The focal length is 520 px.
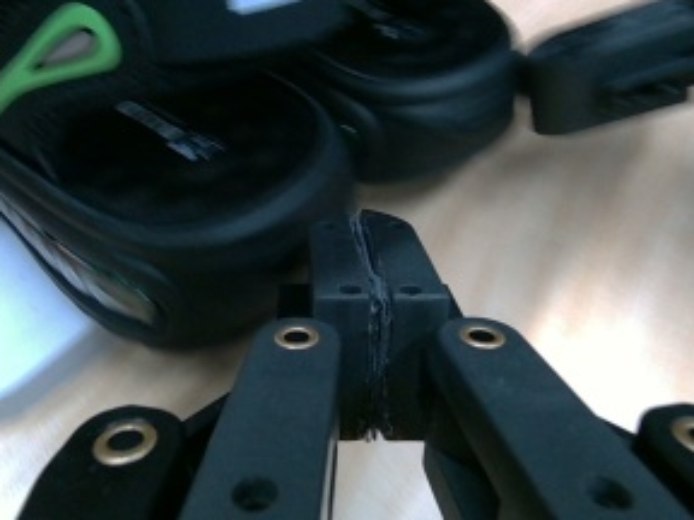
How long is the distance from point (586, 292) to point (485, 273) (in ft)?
0.102

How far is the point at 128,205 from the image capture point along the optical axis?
0.329 ft

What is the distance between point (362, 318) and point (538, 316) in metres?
0.089

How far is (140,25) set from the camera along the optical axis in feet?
0.271

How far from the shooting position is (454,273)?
157 mm

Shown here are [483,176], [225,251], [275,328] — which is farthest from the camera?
[483,176]

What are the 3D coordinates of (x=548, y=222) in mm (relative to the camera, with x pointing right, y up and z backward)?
(66, 12, -175)

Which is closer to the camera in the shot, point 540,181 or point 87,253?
point 87,253

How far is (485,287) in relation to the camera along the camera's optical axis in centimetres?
15.5

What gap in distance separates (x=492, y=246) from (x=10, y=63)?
13.3 cm

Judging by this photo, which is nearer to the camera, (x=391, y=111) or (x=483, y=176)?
(x=391, y=111)

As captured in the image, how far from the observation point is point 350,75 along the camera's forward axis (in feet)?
0.438

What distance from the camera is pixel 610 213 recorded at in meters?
0.182

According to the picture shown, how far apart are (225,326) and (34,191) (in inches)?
1.86

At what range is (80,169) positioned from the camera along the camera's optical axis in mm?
105

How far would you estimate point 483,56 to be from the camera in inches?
5.54

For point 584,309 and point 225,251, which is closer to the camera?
point 225,251

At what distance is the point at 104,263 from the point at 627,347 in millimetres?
138

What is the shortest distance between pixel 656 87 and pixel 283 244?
4.17 inches

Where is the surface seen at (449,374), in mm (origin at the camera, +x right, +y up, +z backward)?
(14, -15, -70)

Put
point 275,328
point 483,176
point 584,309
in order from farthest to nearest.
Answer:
point 483,176
point 584,309
point 275,328

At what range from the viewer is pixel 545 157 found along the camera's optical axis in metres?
0.195

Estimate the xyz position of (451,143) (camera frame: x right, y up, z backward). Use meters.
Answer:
(0.028, 0.031, -0.142)
